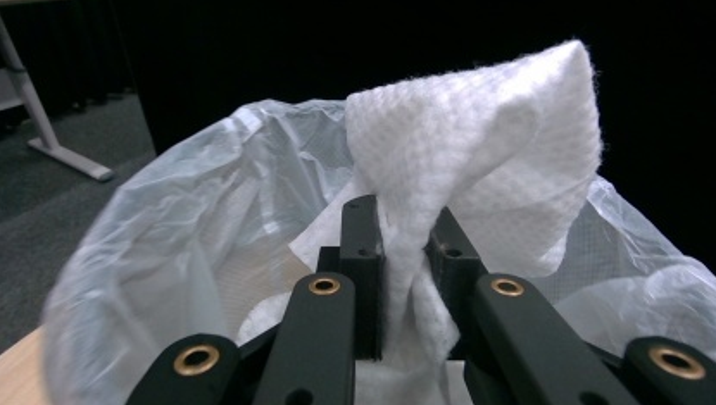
Measured from the camera, the closer of the white paper towel seen at 475,142 and the spot at pixel 301,116 is the white paper towel seen at 475,142.
When the spot at pixel 62,295 and the spot at pixel 461,149 are compared by camera distance, the farther is the spot at pixel 62,295.
From where the picture was taken, the spot at pixel 109,140 is about 72 inches away.
Comparing how far the spot at pixel 73,242 and the spot at pixel 497,328 are from the camera, the farther is the spot at pixel 73,242.
